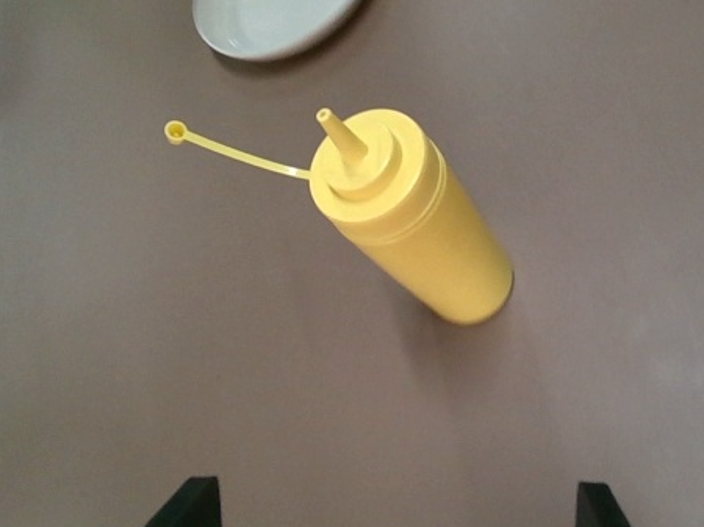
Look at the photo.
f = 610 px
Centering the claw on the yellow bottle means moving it 1.4 centimeters to the left and 8.6 centimeters up.
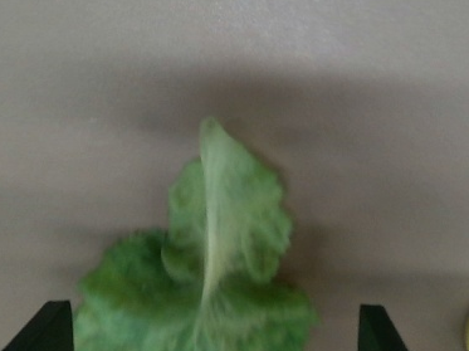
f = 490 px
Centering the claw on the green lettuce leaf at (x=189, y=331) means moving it 1.9 centimeters to the left and 4.0 centimeters down.
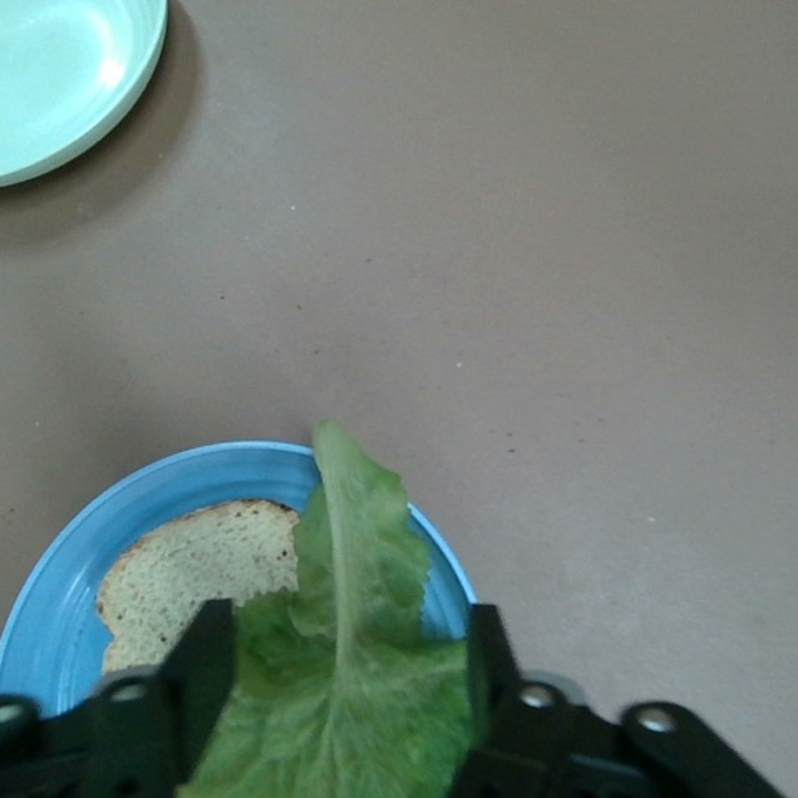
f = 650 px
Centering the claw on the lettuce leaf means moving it 0.5 centimeters to the left and 5.8 centimeters down.
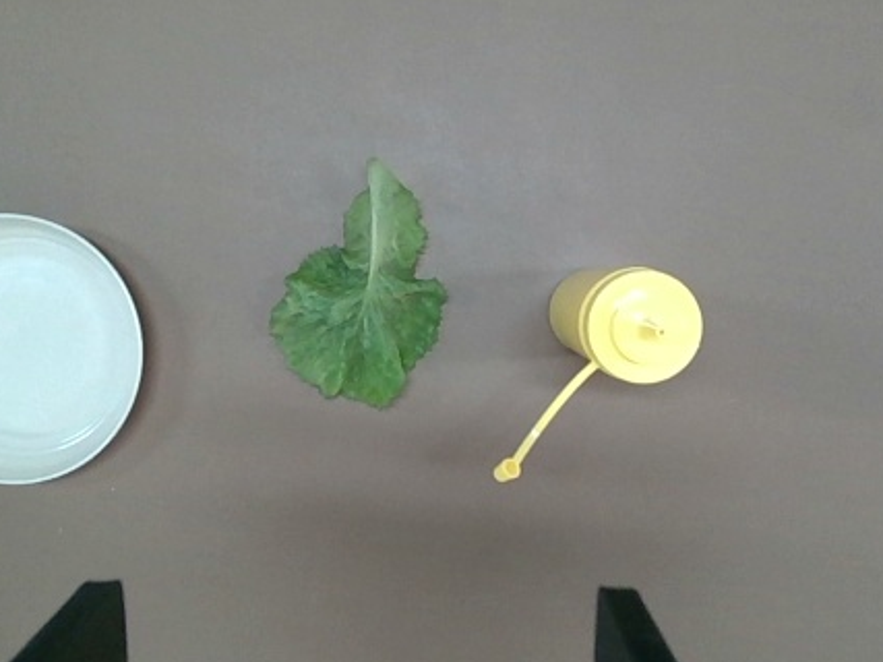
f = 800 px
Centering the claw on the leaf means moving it 3.3 centimeters to the left and 0.6 centimeters up.
